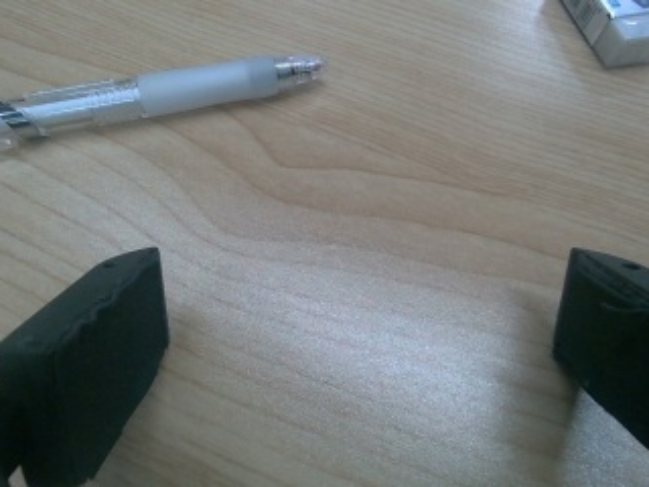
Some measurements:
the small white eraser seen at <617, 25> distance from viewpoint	13.3 cm
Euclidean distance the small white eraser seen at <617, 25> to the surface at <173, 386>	16.0 cm
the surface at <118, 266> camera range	7.8 cm
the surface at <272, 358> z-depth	9.8 cm
